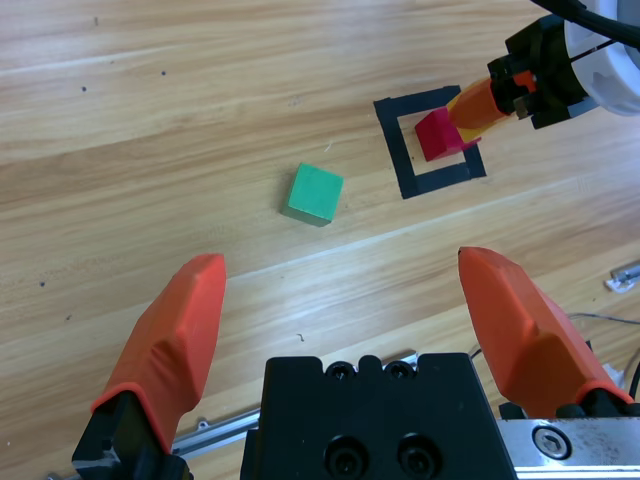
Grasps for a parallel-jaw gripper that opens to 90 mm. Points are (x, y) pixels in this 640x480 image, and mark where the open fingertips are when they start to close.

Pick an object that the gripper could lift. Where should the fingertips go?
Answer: [[276, 187], [340, 210]]

